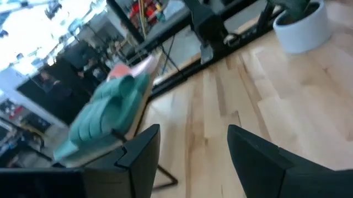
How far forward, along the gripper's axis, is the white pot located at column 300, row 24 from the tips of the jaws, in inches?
11.8 in.
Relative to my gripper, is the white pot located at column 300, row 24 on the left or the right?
Right.
